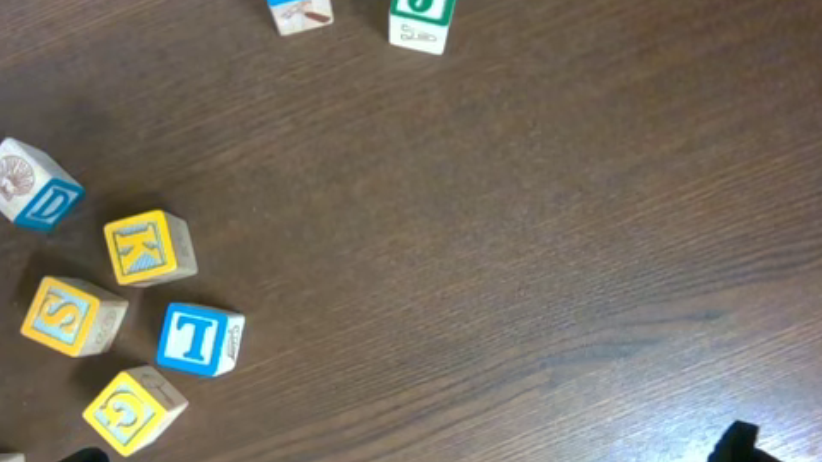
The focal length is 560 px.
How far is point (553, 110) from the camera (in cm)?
30.0
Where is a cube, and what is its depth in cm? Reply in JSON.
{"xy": [76, 313], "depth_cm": 26.5}
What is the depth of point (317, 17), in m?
0.293
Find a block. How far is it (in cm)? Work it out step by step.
Location: (31, 189)
Endpoints: (3, 212), (51, 159)
Apparent size = √((51 − 3)² + (212 − 159)²) = 72 px
True size ≈ 3.4 cm
Depth = focal length × true size ÷ apparent size = 560 × 3.4 ÷ 72 = 26.4 cm
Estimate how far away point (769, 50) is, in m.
0.301
